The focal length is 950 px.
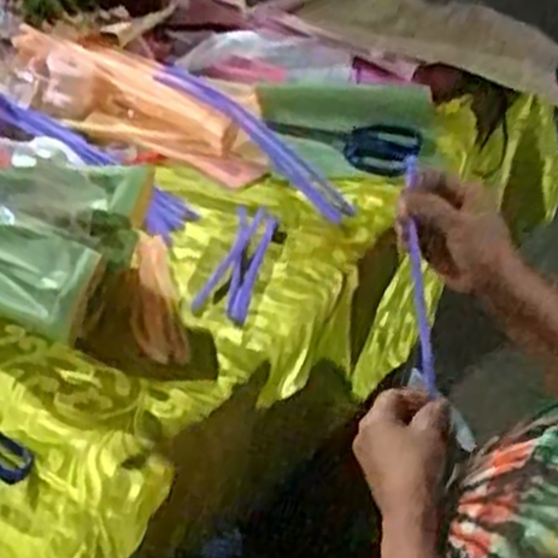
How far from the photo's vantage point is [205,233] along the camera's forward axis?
901mm

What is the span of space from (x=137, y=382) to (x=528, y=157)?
70.7cm

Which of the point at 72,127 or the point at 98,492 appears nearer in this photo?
the point at 98,492

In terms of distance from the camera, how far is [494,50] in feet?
3.870

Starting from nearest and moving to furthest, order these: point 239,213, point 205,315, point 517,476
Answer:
1. point 517,476
2. point 205,315
3. point 239,213

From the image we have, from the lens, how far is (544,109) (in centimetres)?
115.6

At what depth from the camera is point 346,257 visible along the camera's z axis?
2.885ft

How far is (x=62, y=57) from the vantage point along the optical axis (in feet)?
3.381

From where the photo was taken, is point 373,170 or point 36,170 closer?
point 36,170

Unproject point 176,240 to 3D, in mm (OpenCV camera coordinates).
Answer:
(-95, -35, 889)

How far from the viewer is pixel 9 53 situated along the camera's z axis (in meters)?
1.084

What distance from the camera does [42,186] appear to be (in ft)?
2.585

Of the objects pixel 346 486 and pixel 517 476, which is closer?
pixel 517 476

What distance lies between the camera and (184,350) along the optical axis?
78.1 cm

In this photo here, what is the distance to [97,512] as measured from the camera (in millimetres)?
642

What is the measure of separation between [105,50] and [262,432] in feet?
1.500

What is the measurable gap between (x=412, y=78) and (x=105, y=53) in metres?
0.328

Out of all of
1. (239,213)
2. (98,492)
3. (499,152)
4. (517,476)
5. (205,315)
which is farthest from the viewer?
(499,152)

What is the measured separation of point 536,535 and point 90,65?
0.664 metres

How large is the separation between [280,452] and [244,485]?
0.155ft

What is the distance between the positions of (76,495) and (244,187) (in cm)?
41.0

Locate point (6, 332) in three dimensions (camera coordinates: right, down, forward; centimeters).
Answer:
(-22.4, 4.3, 77.5)

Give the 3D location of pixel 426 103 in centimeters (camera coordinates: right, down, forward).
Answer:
(15.4, -18.3, 104.7)
